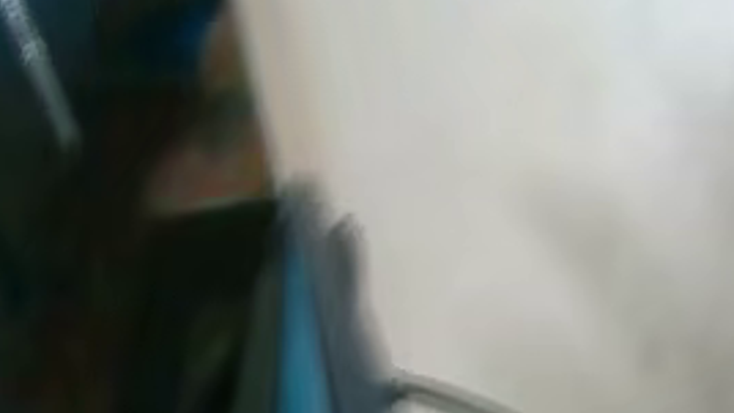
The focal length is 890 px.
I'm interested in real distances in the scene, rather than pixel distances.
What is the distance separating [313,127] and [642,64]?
0.167 m

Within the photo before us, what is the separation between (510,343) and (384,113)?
19.6 centimetres

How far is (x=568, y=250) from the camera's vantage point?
20.31 inches

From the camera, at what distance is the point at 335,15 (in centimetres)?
41.7

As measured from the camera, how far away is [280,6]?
0.414 m

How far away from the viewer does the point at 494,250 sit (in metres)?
0.514

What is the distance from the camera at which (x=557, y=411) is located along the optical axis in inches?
24.24

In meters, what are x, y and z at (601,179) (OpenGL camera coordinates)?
(0.129, 0.015, -0.481)

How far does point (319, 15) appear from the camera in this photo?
417 mm

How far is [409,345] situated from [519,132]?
17.4 centimetres

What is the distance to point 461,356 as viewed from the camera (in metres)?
0.574

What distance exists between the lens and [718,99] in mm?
450

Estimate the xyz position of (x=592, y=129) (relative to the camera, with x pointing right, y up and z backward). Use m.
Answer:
(0.119, 0.040, -0.461)

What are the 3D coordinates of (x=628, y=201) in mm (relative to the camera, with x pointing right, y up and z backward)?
(147, 3, -492)

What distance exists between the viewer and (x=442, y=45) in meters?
0.427
